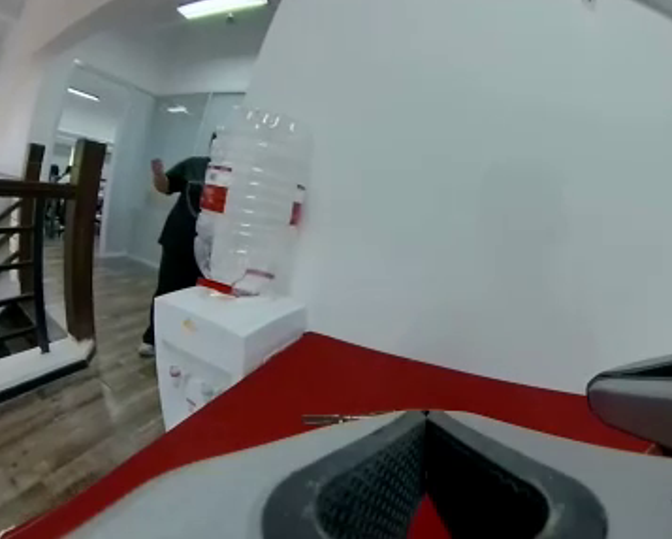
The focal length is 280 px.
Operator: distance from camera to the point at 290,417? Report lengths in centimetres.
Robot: 50
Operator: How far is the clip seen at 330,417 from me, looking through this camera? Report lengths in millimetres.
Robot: 507
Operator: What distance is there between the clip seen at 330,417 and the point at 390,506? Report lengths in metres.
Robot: 0.48
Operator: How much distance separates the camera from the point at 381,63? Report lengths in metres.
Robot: 0.74
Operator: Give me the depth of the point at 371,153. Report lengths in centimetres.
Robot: 77
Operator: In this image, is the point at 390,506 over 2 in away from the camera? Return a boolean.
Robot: True
